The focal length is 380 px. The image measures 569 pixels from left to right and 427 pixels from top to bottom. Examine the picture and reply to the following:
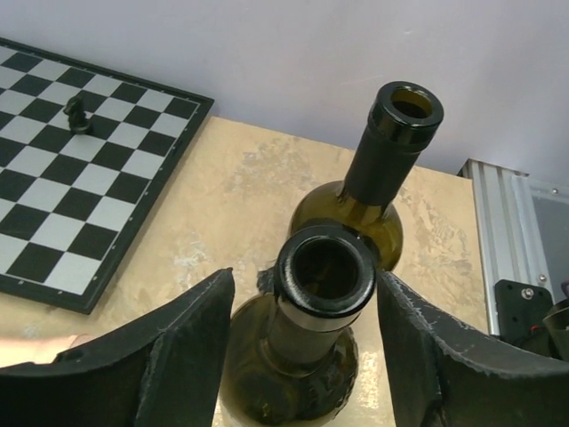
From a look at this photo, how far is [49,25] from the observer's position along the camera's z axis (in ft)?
1.725

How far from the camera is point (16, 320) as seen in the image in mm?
369

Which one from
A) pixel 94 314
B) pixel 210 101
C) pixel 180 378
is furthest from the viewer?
pixel 210 101

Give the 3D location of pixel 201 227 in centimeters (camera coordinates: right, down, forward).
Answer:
(-9.3, 1.6, 44.6)

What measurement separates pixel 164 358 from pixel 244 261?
33.9 cm

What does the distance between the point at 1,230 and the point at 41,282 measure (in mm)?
72

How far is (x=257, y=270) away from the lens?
42.3 cm

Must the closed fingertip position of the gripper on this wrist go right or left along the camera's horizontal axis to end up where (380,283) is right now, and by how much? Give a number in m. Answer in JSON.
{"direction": "right", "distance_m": 0.027}

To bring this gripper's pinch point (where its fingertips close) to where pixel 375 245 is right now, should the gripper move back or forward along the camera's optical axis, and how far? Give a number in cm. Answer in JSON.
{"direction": "forward", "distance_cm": 6.8}

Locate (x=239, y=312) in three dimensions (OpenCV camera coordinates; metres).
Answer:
(-0.022, 0.050, 0.195)

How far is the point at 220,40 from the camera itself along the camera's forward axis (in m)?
0.487

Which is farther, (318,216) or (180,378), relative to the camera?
(318,216)

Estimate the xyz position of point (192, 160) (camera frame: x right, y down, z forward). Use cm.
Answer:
(-11.5, -6.7, 49.8)

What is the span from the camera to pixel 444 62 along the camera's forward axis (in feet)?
1.454

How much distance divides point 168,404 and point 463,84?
19.39 inches

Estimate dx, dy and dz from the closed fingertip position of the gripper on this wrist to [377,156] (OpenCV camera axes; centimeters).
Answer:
(3.3, -5.1, 1.8)

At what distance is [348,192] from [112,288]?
0.968 ft

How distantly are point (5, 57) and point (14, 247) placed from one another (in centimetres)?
29.7

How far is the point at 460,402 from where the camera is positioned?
6.1cm

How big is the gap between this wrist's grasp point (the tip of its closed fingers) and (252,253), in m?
0.289

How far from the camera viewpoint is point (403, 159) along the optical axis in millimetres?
163

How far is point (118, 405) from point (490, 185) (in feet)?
1.870

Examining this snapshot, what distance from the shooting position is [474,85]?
1.501 ft

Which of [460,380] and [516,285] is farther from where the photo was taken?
[516,285]

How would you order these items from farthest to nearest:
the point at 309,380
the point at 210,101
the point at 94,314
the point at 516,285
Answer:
the point at 210,101, the point at 516,285, the point at 94,314, the point at 309,380

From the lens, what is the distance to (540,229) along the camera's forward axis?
0.495 metres
